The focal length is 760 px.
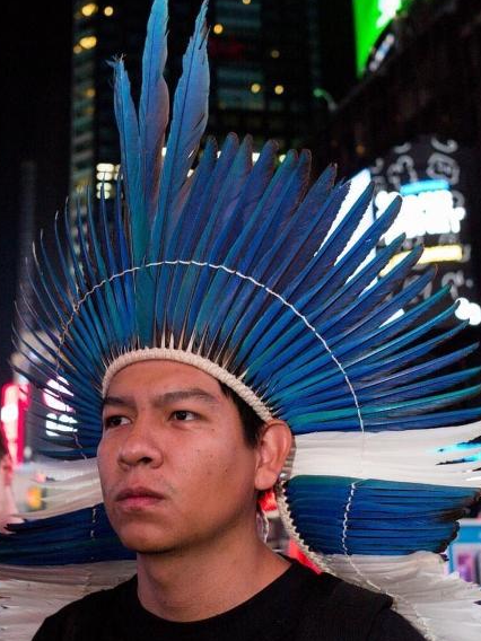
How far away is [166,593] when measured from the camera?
6.04 ft

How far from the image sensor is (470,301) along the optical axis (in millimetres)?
13834

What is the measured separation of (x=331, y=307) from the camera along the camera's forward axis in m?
1.98

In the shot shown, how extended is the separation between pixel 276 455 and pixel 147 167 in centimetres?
84

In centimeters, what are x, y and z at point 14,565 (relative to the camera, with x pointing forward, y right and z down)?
(237, -71, 77)

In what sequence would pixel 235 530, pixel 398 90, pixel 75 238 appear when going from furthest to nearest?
1. pixel 398 90
2. pixel 75 238
3. pixel 235 530

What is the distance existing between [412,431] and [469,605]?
18.1 inches

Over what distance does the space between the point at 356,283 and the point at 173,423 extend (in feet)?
1.95

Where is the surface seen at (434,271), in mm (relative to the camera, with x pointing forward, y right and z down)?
(2056, 524, -133)

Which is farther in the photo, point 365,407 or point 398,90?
point 398,90

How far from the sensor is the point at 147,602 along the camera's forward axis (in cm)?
193

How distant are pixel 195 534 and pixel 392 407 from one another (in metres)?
0.63

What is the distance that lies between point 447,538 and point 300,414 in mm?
504

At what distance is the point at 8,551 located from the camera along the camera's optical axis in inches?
93.1

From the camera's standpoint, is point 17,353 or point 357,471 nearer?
point 357,471

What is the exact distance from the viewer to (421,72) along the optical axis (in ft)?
88.0

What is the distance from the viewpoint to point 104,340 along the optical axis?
2.11 meters

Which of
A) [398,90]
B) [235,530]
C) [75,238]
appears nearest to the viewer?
[235,530]

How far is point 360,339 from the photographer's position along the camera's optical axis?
1995 mm

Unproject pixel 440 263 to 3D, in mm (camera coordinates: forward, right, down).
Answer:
(14438, 3809, -1084)

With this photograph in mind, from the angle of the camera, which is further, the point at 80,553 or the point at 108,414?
the point at 80,553

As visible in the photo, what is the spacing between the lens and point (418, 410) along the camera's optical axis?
6.67ft

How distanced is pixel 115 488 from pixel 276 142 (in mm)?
957
